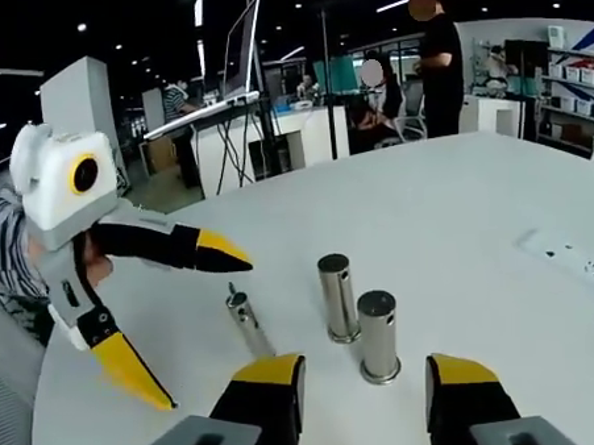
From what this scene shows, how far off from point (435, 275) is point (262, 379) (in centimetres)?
19.5

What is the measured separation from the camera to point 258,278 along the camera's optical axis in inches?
10.94

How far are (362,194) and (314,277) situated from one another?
0.663 feet

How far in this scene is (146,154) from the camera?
171.99 inches

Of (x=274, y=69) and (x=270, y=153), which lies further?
(x=274, y=69)

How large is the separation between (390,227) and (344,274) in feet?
0.58

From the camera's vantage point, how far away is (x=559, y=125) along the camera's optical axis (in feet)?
9.92

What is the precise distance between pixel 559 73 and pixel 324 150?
4762mm

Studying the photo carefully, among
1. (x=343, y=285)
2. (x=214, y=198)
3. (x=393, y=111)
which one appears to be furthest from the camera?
(x=393, y=111)

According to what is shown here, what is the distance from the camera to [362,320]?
5.12 inches

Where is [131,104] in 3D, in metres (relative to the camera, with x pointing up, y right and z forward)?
(1.961, -2.903, 3.798)

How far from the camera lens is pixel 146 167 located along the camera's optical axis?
4.49 metres

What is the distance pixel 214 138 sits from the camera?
6.117 ft

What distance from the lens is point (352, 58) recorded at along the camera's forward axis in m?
1.54

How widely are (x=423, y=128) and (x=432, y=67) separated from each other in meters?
0.92

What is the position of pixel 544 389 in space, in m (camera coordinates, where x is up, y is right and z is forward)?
(-0.107, 0.149, 0.098)

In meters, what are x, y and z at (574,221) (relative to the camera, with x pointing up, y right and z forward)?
(0.006, 0.368, 0.234)

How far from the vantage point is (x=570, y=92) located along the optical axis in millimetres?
2570

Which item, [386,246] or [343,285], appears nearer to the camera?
[343,285]

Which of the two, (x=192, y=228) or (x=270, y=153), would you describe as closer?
(x=192, y=228)

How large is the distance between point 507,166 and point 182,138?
13.124 feet

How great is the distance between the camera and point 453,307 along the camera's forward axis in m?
0.19

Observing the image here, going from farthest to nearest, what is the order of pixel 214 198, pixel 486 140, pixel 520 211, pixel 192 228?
pixel 486 140
pixel 214 198
pixel 520 211
pixel 192 228
